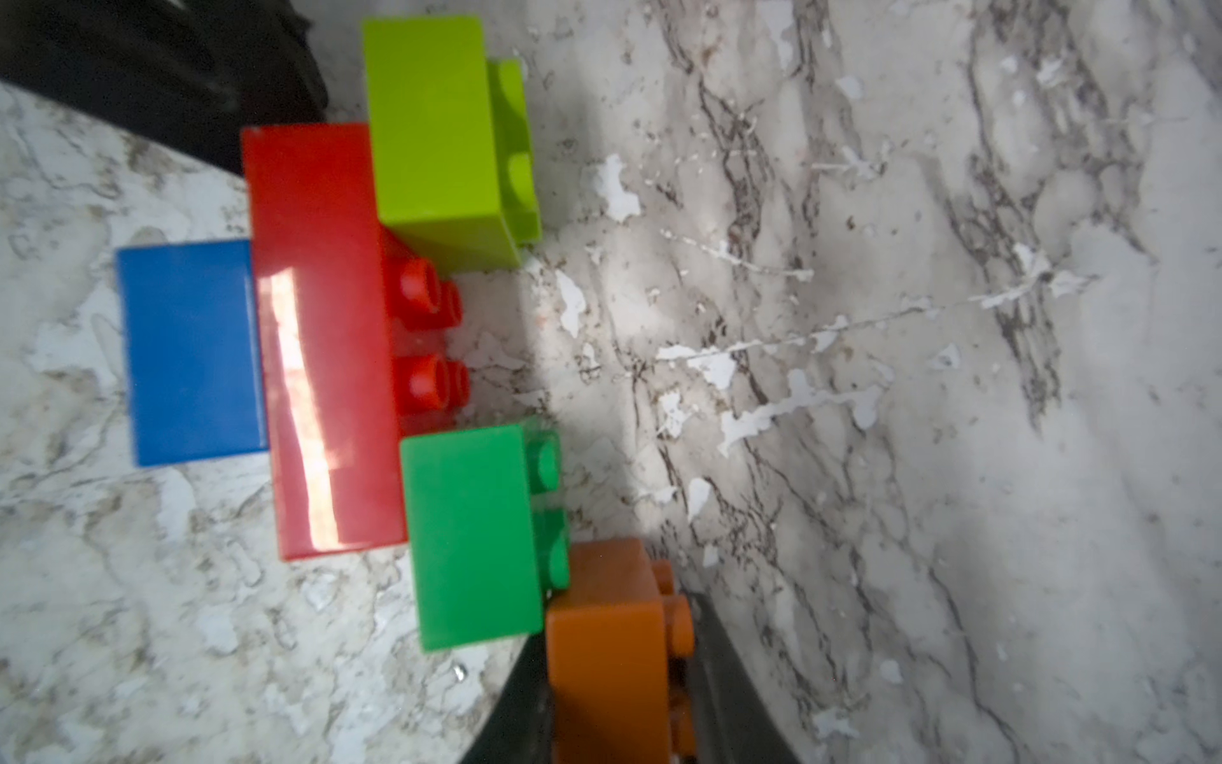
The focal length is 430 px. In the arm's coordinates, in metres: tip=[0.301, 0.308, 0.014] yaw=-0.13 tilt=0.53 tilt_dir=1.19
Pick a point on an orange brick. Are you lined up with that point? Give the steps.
Orange brick: at (609, 654)
Where the gripper would land: (616, 623)
Offset right in the picture ~ -0.005 m
Offset up in the picture ~ 0.007 m (measured in the arm's xy plane; from this camera angle, the point appears below the landing spot)
Picture right, in the arm's axes = (cos(yaw), sin(yaw)) = (cos(-0.13), sin(-0.13)) = (0.992, -0.130)
Picture up, in the arm's axes = (-sin(yaw), cos(yaw)) = (0.130, 0.992)
Move = offset right * picture right + offset up * picture up = -0.005 * (0.992, -0.130) + 0.007 * (0.130, 0.992) = (-0.004, 0.008) m
New position = tip + move = (0.301, 0.308) + (-0.004, 0.008) = (0.297, 0.316) m
Length of the move = sqrt((-0.004)**2 + 0.008**2) = 0.009 m
Lined up (within 0.02 m)? 0.009 < 0.02, so yes
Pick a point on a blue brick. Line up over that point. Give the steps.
Blue brick: at (193, 351)
Where the gripper would land: (616, 623)
Offset right in the picture ~ -0.073 m
Offset up in the picture ~ 0.053 m
Picture right, in the arm's axes = (cos(yaw), sin(yaw)) = (cos(-0.13), sin(-0.13)) = (0.992, -0.130)
Picture up, in the arm's axes = (-sin(yaw), cos(yaw)) = (0.130, 0.992)
Move = offset right * picture right + offset up * picture up = -0.073 * (0.992, -0.130) + 0.053 * (0.130, 0.992) = (-0.066, 0.062) m
New position = tip + move = (0.301, 0.308) + (-0.066, 0.062) = (0.235, 0.370) m
Length of the move = sqrt((-0.066)**2 + 0.062**2) = 0.091 m
Lined up to begin with (within 0.02 m)? 0.091 >= 0.02, so no
